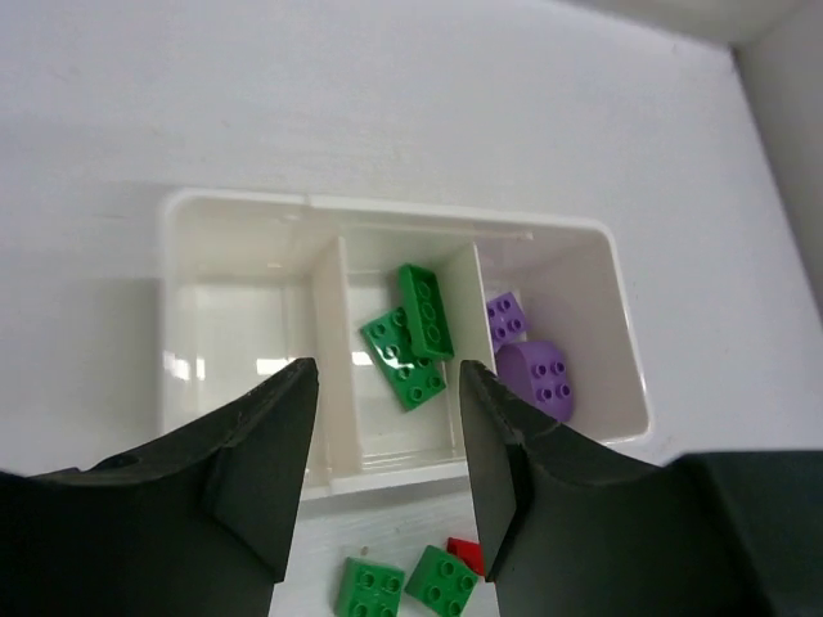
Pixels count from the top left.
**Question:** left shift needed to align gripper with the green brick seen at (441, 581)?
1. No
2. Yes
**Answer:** 1

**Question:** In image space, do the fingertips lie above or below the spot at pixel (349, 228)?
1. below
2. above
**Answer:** 1

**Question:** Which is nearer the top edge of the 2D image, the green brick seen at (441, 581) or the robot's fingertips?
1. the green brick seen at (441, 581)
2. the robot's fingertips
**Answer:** 2

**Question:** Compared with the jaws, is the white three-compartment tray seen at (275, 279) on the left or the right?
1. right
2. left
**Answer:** 2

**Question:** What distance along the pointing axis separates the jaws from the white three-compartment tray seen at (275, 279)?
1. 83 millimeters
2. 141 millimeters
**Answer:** 2

